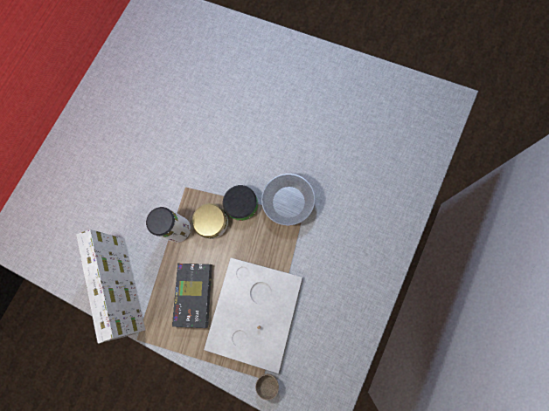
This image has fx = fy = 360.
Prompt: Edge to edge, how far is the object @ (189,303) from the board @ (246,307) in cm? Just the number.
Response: 0.7

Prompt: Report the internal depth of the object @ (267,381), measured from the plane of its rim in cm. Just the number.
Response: 1.7

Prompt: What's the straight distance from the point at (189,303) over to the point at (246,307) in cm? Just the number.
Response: 13.6

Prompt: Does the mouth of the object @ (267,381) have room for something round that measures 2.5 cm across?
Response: yes

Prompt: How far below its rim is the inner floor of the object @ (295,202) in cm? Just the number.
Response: 3.1

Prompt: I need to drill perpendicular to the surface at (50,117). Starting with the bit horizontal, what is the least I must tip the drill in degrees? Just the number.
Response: 0

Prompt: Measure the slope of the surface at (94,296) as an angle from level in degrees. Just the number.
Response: 0

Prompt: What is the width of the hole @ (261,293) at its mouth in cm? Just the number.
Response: 5.2

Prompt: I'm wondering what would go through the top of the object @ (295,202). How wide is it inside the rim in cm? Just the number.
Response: 12.4

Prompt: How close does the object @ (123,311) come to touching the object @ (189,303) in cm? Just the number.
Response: 7.4

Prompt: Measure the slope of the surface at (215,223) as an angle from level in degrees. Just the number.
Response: 0

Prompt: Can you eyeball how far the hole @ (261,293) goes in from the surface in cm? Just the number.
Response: 0.6

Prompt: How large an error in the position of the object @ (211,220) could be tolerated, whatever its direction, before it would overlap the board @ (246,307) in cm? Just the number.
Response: 6.1

